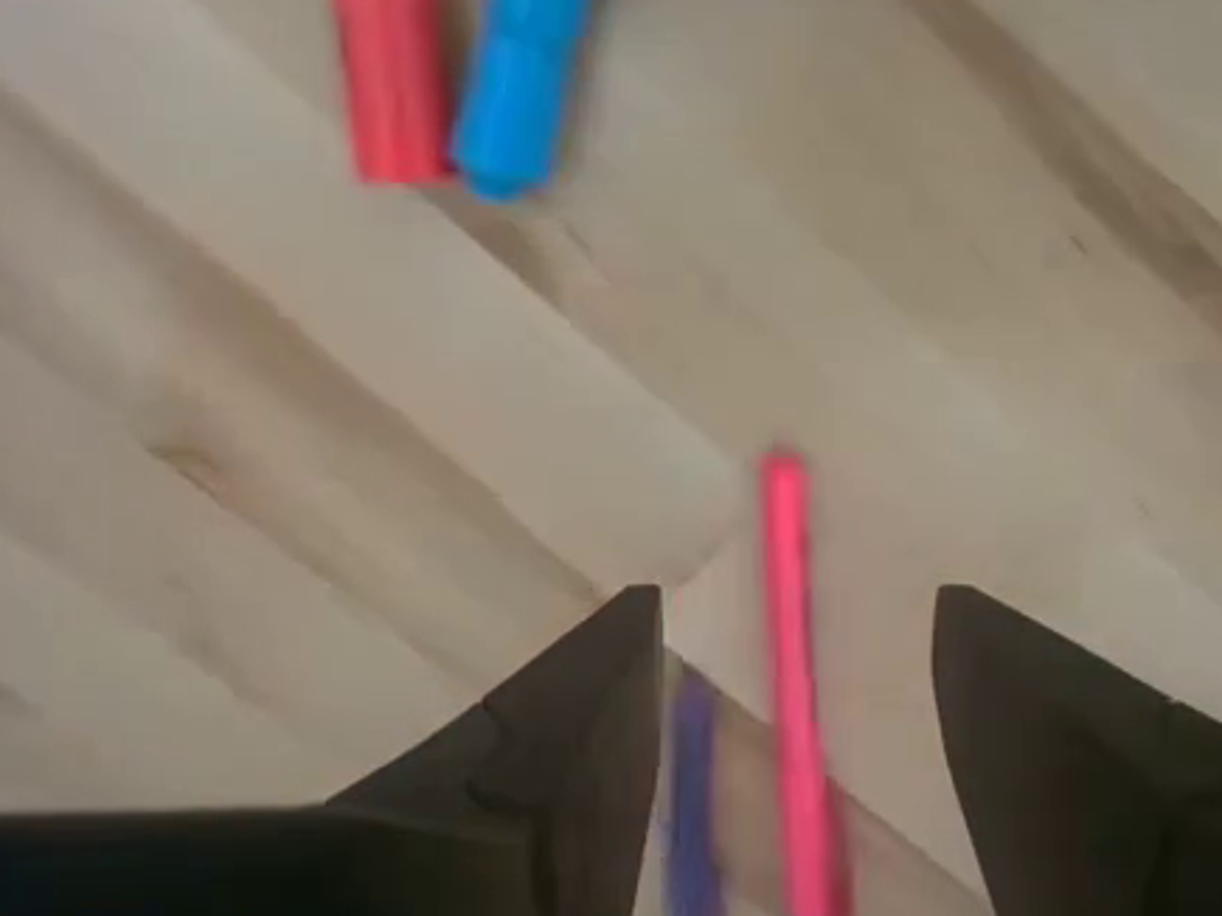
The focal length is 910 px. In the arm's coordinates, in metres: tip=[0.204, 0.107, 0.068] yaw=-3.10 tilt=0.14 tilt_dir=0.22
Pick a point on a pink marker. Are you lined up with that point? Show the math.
Pink marker: pixel (790, 695)
Spot straight below the gripper: (831, 399)
Error right in the picture ~ -0.006 m
Error up in the picture ~ -0.072 m
Picture right, in the arm's axes = (cos(yaw), sin(yaw)) = (cos(-3.10), sin(-3.10)) = (-0.999, -0.042)
Picture up, in the arm's axes = (-sin(yaw), cos(yaw)) = (0.042, -0.999)
Move = error right * picture right + error up * picture up = -0.006 * (-0.999, -0.042) + (-0.072) * (0.042, -0.999) = (0.003, 0.072) m
Target = tip + move = (0.204, 0.107) + (0.003, 0.072) = (0.207, 0.179) m
Length of the move = sqrt(0.003**2 + 0.072**2) = 0.072 m
Lined up (within 0.02 m)? 0.072 >= 0.02, so no
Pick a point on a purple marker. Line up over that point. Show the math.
Purple marker: pixel (692, 855)
Spot straight below the gripper: (831, 399)
Error right in the picture ~ -0.030 m
Error up in the picture ~ -0.127 m
Picture right, in the arm's axes = (cos(yaw), sin(yaw)) = (cos(-3.10), sin(-3.10)) = (-0.999, -0.042)
Picture up, in the arm's axes = (-sin(yaw), cos(yaw)) = (0.042, -0.999)
Move = error right * picture right + error up * picture up = -0.030 * (-0.999, -0.042) + (-0.127) * (0.042, -0.999) = (0.025, 0.128) m
Target = tip + move = (0.204, 0.107) + (0.025, 0.128) = (0.229, 0.235) m
Length of the move = sqrt(0.025**2 + 0.128**2) = 0.130 m
Lined up to begin with (within 0.02 m)? 0.130 >= 0.02, so no
